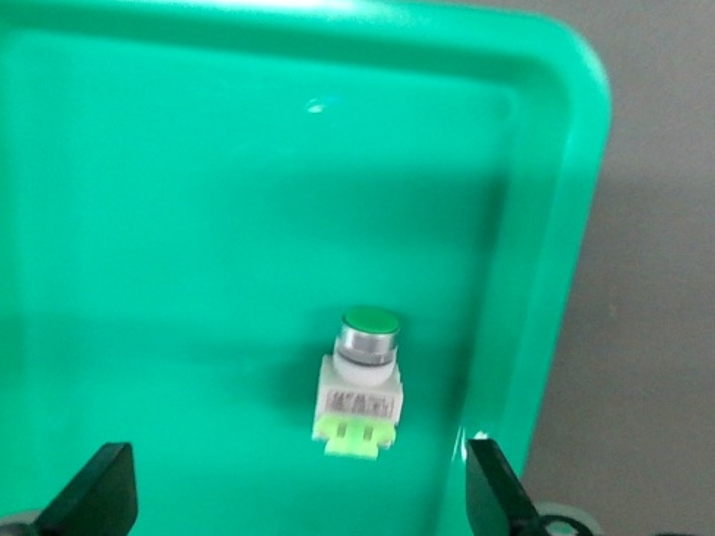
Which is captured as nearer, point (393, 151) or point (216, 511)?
point (393, 151)

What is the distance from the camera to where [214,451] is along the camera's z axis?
29.0cm

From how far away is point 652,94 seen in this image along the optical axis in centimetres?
23.8

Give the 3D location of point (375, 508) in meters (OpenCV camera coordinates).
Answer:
(0.010, 0.129, 0.304)

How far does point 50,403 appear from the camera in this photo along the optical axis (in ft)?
0.910

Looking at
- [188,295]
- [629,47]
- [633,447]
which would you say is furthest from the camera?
[633,447]

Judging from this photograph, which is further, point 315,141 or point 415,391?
point 415,391

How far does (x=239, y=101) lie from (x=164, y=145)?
0.038m

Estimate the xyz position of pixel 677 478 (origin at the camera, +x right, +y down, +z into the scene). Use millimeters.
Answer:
(168, 111, 303)

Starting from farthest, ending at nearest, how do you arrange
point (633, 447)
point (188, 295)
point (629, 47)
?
point (633, 447), point (188, 295), point (629, 47)

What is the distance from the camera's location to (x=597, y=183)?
25.0cm

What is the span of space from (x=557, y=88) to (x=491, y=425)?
148 mm

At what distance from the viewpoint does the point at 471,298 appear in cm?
26.5

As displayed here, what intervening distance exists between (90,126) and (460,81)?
0.156 metres

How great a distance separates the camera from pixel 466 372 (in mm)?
277

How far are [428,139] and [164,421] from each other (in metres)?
0.188

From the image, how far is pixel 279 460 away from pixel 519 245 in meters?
0.163

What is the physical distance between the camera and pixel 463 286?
263 mm

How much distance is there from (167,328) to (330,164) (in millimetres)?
110

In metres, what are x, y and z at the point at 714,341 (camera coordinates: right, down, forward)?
(0.171, 0.036, 0.277)

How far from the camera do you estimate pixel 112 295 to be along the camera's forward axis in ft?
0.854

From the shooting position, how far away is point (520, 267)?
0.240 m

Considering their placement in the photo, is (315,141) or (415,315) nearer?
(315,141)
